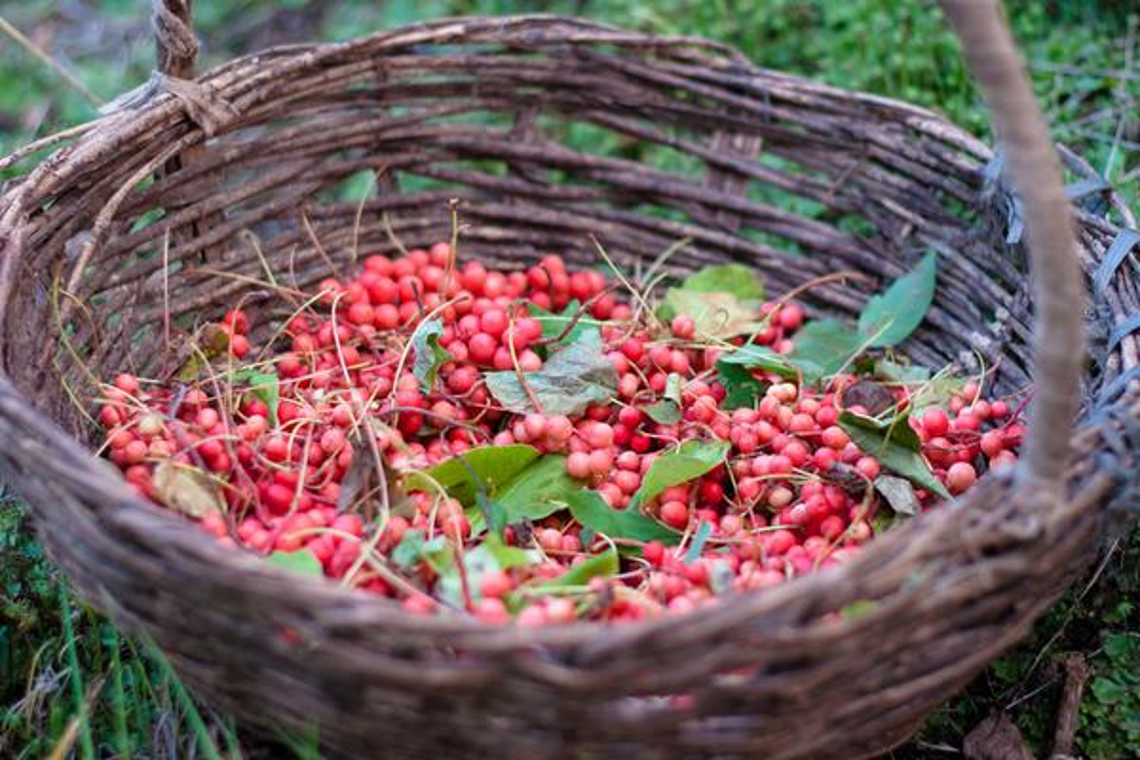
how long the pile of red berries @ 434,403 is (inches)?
Around 10.5 inches.
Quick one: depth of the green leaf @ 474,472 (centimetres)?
Around 54.8 centimetres.
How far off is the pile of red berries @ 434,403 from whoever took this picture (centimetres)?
Around 59.4 centimetres.
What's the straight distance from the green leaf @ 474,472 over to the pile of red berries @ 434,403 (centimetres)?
Around 5.2 centimetres.
